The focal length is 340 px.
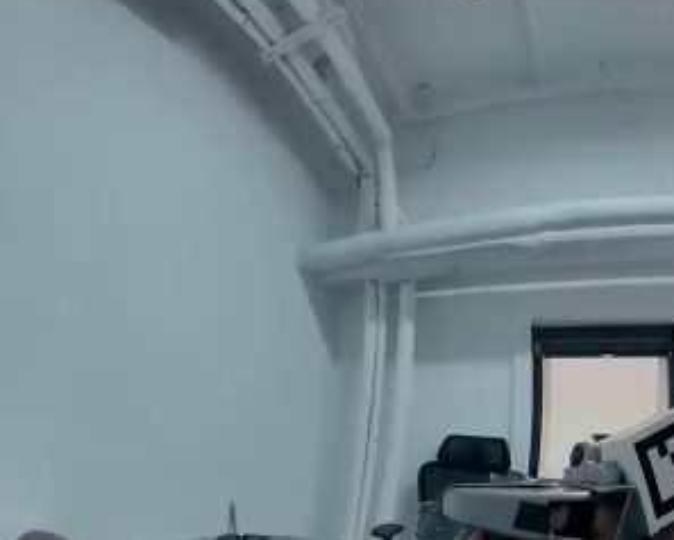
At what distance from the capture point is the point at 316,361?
79.39 inches

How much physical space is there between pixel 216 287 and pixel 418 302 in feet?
4.160

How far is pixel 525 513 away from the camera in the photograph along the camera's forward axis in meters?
0.181

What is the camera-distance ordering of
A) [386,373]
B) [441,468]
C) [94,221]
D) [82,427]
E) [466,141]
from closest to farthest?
[82,427] → [94,221] → [441,468] → [386,373] → [466,141]

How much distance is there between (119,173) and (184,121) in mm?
469

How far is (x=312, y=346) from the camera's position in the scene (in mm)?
1998

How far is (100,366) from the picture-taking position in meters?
0.824

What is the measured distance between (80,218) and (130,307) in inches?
12.77

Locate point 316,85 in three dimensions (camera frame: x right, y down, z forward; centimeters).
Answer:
(-6.9, -96.6, 179.9)

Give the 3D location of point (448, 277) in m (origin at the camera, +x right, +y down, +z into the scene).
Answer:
(0.672, 0.034, 2.156)

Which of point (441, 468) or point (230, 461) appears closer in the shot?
point (230, 461)

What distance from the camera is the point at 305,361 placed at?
1.900 meters

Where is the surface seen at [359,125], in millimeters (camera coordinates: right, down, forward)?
(166, -927, 2292)

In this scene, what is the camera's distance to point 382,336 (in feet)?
6.517

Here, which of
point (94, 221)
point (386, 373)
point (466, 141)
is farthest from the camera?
point (466, 141)

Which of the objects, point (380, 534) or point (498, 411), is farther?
point (498, 411)

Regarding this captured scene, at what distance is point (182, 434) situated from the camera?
1.042 m

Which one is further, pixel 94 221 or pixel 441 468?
pixel 441 468

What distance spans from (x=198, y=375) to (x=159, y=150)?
2.920ft

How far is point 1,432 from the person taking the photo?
0.512m

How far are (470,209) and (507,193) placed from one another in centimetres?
24.1

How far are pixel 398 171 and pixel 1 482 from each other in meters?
2.574

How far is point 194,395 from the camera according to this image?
1.132 meters
